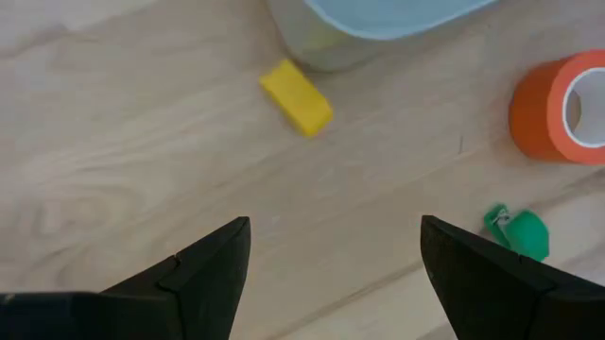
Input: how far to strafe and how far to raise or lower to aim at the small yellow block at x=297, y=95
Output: 1.4 centimetres to the left and 4.0 centimetres up to line up with the small yellow block at x=297, y=95.
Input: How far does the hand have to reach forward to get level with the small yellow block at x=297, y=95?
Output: Roughly 5.4 centimetres.
